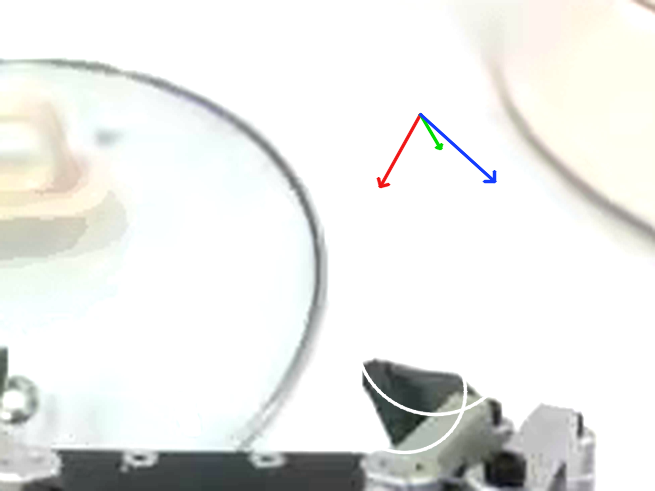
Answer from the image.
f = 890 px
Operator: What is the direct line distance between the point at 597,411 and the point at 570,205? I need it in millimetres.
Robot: around 108 mm
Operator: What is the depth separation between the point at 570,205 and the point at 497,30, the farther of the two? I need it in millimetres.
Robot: around 115 mm
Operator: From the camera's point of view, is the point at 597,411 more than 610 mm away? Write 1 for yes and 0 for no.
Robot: 0
